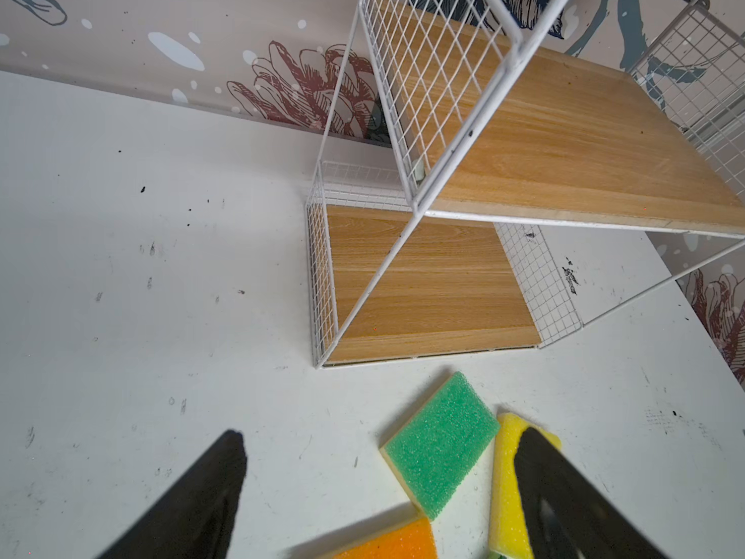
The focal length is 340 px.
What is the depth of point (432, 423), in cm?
33.8
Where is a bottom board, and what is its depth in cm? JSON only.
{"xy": [445, 303], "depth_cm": 42.7}
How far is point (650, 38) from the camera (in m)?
0.54
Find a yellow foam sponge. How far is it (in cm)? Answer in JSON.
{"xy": [512, 526], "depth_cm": 31.5}
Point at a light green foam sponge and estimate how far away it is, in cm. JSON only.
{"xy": [432, 452], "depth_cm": 32.4}
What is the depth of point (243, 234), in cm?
39.6
